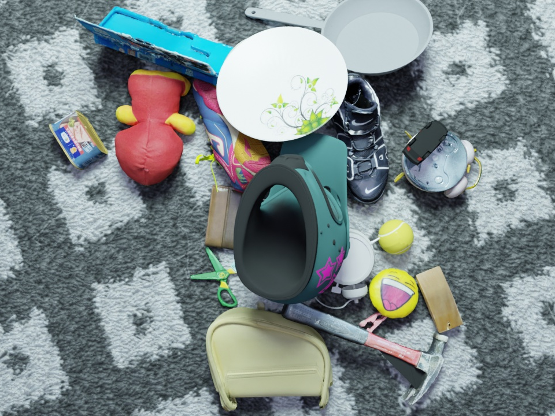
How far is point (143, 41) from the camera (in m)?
0.924
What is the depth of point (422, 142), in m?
0.930
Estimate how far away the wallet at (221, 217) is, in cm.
100.4
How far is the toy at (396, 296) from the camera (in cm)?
99.2
